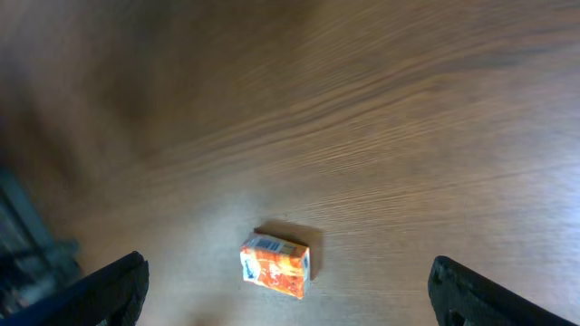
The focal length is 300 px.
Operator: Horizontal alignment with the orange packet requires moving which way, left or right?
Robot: left
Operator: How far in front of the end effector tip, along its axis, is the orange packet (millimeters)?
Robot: around 159mm
